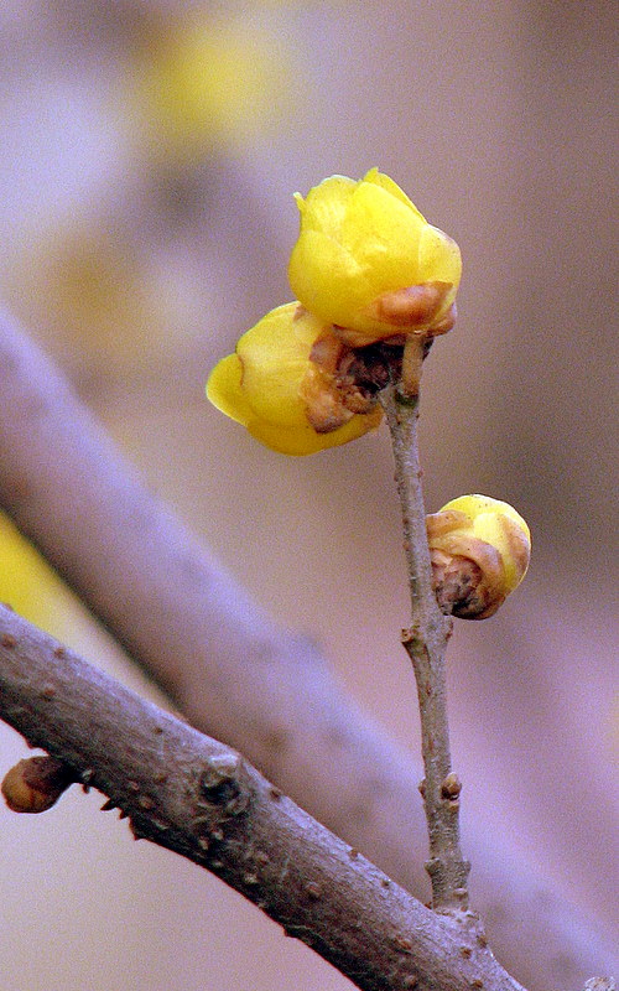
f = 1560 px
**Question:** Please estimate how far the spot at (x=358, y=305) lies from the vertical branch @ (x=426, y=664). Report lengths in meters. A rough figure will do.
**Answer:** 0.03 m

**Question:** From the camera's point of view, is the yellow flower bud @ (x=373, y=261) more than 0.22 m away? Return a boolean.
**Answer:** False

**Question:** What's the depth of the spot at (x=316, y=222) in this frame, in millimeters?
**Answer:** 133 mm

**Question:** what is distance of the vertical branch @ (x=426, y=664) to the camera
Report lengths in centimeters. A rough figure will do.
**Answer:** 14 cm

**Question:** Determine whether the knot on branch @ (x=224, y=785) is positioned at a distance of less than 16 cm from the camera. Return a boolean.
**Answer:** True

